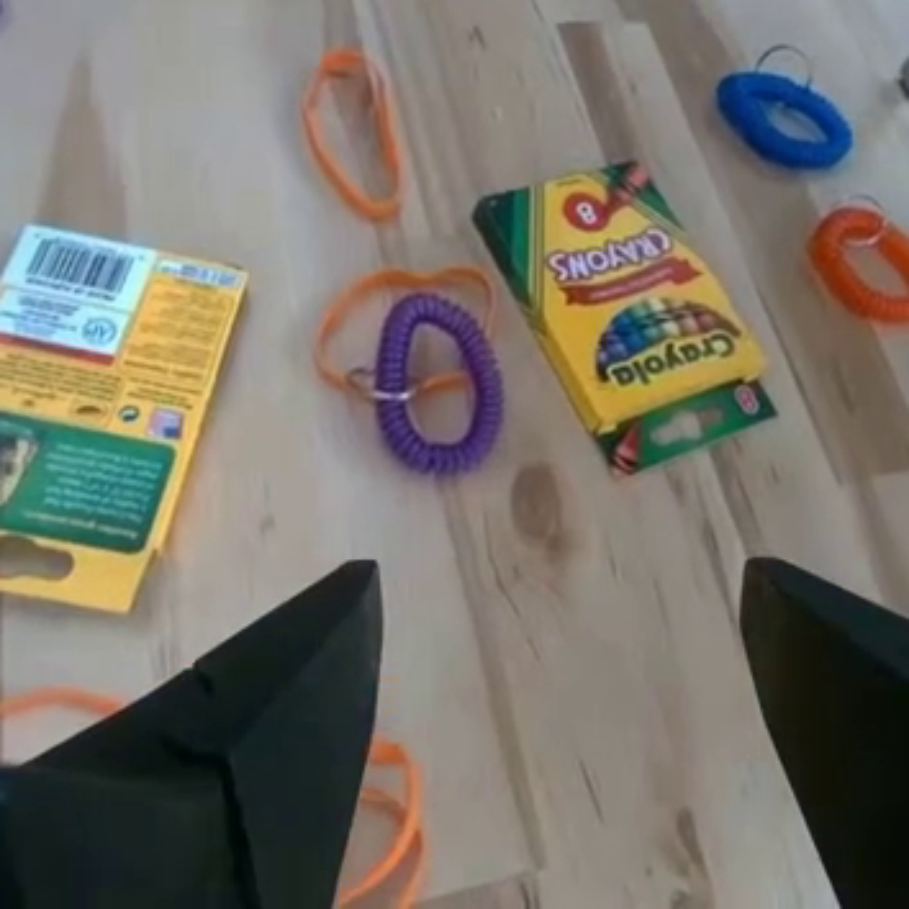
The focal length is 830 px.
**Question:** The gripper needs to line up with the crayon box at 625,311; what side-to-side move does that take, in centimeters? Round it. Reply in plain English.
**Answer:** Measured left/right from the fingertips, the crayon box at 625,311 sits 3 cm to the right.

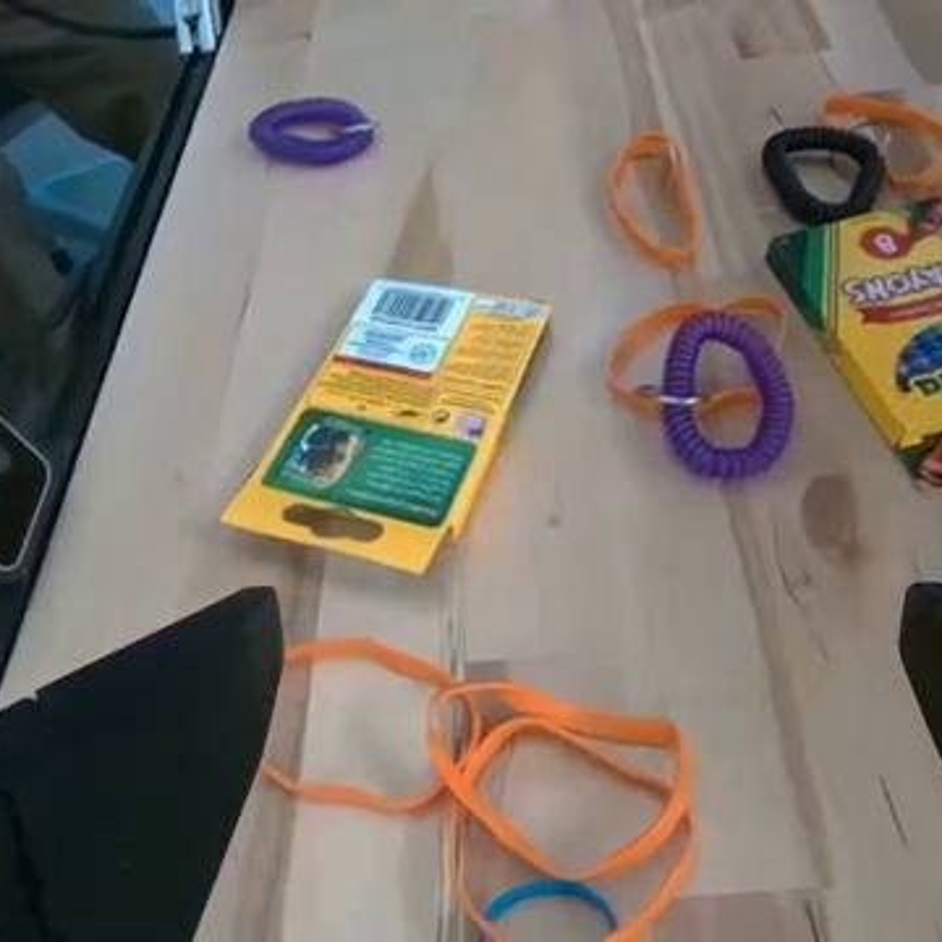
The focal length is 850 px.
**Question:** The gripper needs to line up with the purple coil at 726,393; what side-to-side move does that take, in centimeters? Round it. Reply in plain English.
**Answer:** Measured left/right from the fingertips, the purple coil at 726,393 sits 5 cm to the right.

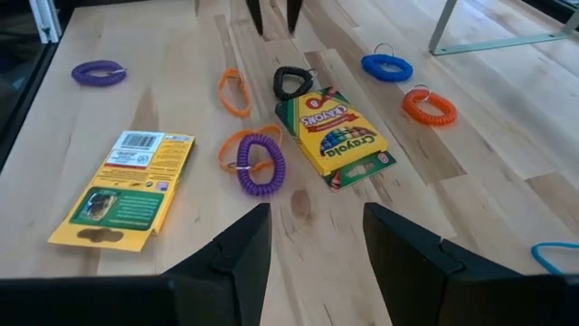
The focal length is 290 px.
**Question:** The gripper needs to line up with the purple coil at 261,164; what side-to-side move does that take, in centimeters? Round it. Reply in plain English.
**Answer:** Measured left/right from the fingertips, the purple coil at 261,164 sits 4 cm to the left.

